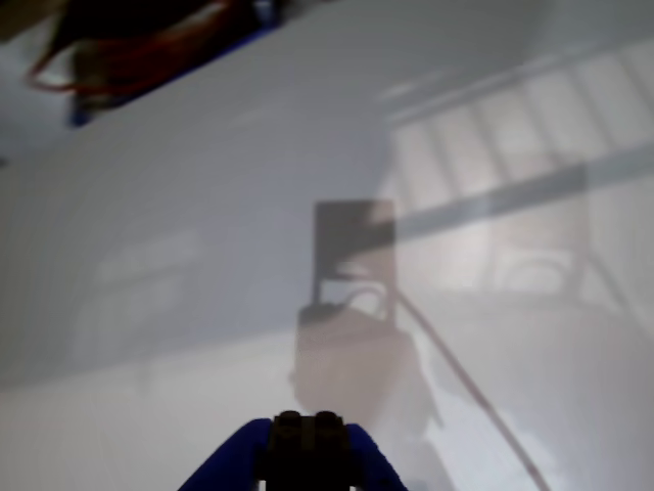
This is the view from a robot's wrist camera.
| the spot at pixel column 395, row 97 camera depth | 9.5 in |
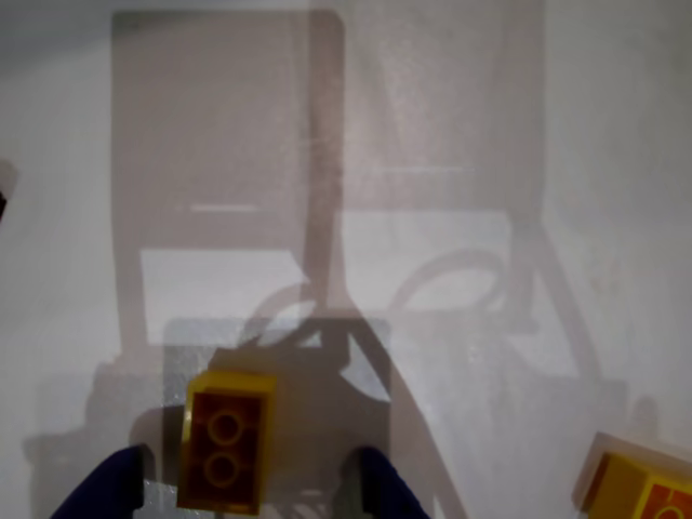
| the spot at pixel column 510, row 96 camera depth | 4.1 in |
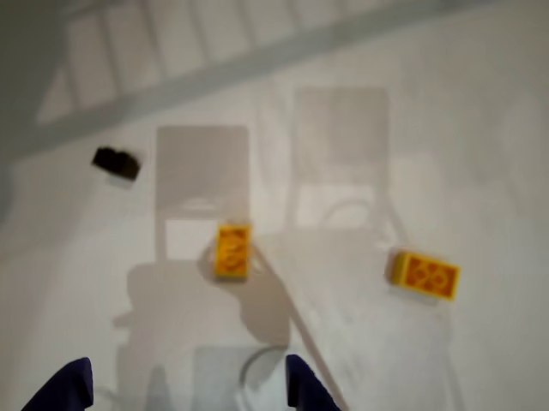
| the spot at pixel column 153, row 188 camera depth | 7.1 in |
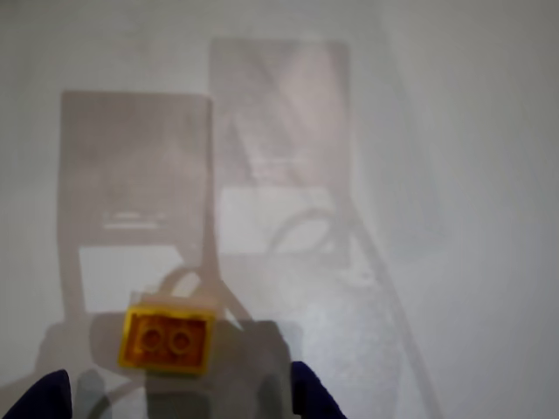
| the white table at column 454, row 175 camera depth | 4.9 in |
